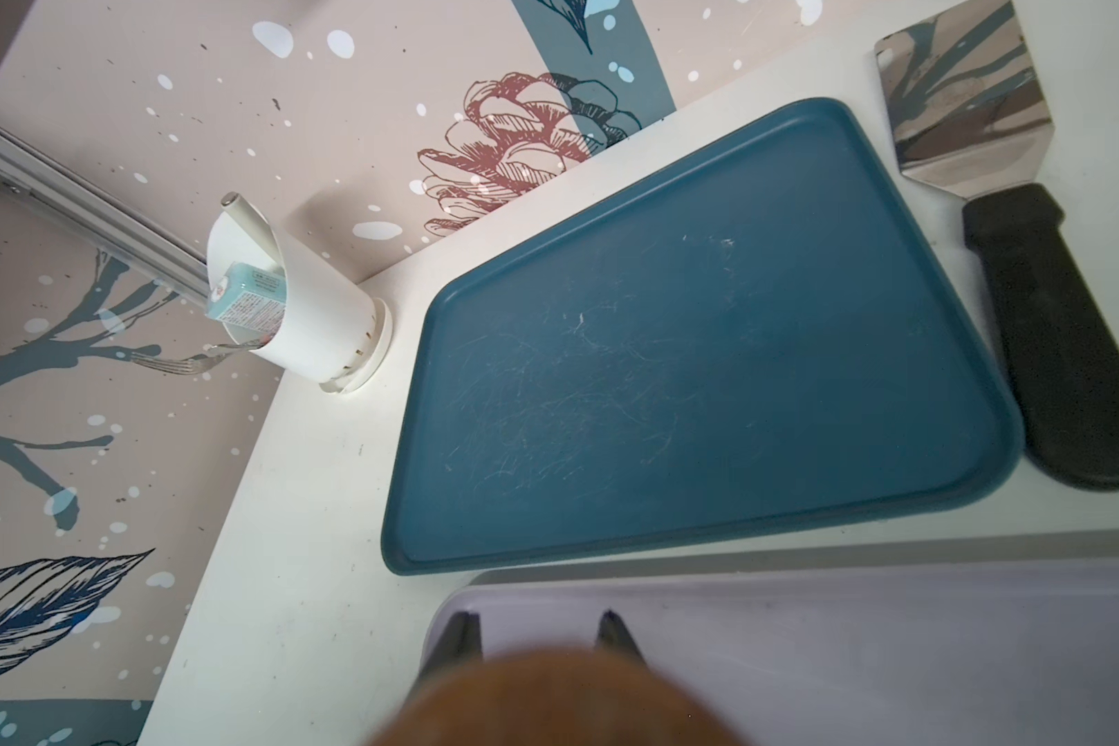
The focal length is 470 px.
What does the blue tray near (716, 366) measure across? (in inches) Around 15.1 in.
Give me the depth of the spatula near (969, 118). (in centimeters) Around 26.0 cm.
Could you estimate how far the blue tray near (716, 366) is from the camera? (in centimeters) Around 27.8 cm.
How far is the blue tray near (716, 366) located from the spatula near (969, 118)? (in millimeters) Around 187 mm.
